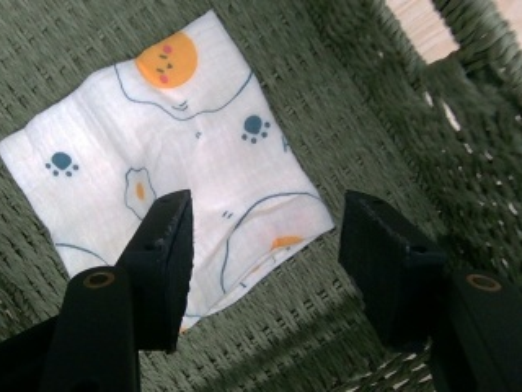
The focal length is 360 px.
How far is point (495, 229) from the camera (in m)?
0.17
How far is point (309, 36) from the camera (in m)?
0.21
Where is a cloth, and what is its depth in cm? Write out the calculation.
Pixel: (163, 128)
Edge pixels: (101, 70), (234, 299)
Size in pixels = √((234 - 101)² + (299 - 70)²) = 265 px
Real size ≈ 14.7 cm
Depth = focal length × real size / size in pixels = 360 × 14.7 / 265 = 20.0 cm
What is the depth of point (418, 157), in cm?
19.8
